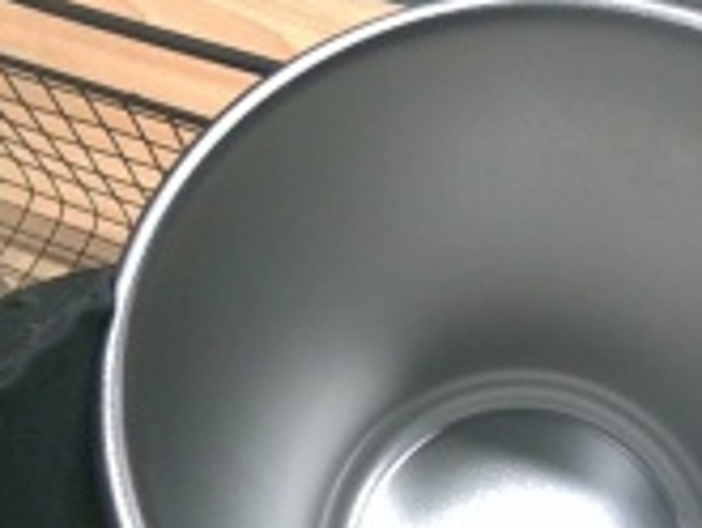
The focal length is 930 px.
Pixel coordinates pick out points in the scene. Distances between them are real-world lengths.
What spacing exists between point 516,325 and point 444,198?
0.024 metres

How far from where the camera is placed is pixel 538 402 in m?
0.129

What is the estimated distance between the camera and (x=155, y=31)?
0.358 meters

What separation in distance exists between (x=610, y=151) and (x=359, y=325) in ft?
0.121

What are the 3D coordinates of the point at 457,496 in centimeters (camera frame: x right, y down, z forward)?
(1.5, 3.1, 12.4)

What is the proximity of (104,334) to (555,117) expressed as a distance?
54mm

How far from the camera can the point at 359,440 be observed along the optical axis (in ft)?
0.403

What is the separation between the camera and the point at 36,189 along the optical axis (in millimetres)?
324

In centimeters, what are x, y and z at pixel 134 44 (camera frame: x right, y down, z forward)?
(-8.0, -8.2, 35.8)

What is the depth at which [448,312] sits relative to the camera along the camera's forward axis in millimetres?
121

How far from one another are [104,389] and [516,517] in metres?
0.062

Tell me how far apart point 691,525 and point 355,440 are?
4.5 cm

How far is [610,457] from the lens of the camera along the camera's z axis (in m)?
0.124

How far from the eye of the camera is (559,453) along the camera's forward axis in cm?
12.6

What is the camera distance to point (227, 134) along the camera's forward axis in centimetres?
9.3

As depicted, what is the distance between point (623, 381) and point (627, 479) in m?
0.013

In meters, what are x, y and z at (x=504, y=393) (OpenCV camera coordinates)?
(0.022, 0.018, 0.129)

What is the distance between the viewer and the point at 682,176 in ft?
0.335
